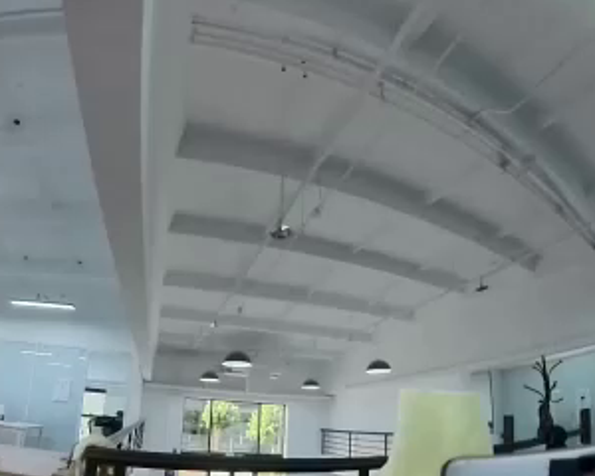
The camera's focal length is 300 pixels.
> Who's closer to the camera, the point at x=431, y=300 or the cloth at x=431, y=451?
The cloth at x=431, y=451.
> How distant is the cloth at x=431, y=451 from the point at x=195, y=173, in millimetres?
Around 3405 millimetres.
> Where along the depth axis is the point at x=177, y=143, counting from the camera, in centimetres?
Around 273.0 centimetres.
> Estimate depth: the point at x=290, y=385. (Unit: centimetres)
Around 557.5 centimetres.
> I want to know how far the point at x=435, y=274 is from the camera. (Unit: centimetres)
Around 537.7 centimetres.
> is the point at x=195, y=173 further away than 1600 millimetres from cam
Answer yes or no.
Yes.
